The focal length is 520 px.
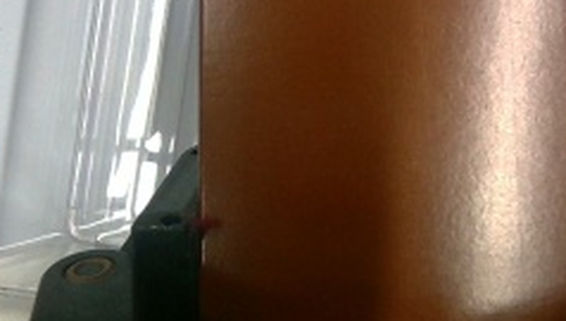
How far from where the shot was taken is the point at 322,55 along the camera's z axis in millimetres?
74

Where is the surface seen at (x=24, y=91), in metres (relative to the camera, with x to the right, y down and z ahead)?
(-0.111, -0.030, 0.229)

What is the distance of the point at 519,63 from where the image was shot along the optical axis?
0.236 ft

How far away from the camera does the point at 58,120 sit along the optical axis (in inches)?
8.96

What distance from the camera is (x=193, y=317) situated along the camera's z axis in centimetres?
7.8

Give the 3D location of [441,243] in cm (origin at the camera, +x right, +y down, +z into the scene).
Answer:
(2.2, 1.2, 7.1)

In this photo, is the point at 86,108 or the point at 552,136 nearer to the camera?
the point at 552,136

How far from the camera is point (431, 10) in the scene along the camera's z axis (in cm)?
7.3

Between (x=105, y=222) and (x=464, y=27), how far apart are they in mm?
190

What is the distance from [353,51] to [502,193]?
2.9 cm

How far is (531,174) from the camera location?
0.233ft

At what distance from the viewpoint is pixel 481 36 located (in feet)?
0.237

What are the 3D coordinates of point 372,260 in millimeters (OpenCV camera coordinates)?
(13, 14, 72)

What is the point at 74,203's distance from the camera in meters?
0.227

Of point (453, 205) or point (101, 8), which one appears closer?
point (453, 205)

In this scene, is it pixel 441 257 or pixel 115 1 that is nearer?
pixel 441 257

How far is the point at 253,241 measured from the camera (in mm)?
74

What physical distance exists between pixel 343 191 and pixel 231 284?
2.1cm

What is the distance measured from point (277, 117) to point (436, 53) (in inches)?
0.97

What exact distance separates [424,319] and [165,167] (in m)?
0.167

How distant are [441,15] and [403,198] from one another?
2.7 centimetres
